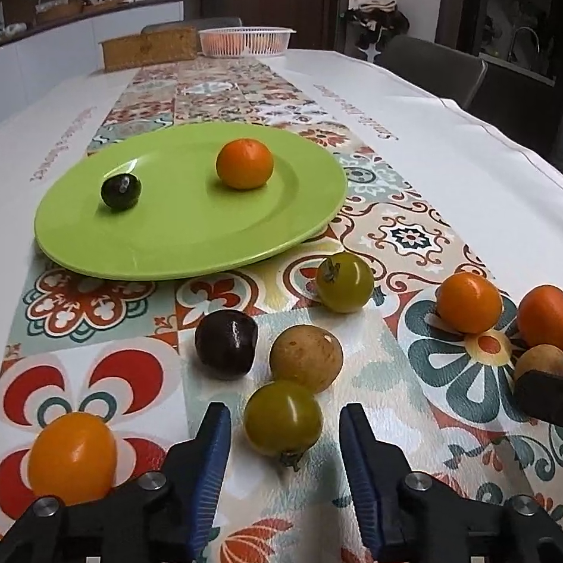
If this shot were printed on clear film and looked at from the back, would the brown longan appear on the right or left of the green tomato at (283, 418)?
Left
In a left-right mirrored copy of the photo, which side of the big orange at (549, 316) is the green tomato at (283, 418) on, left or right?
Right
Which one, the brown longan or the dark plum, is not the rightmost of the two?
The dark plum
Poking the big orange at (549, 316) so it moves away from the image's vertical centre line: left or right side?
Left
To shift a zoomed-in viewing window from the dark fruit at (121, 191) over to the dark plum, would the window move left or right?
Right
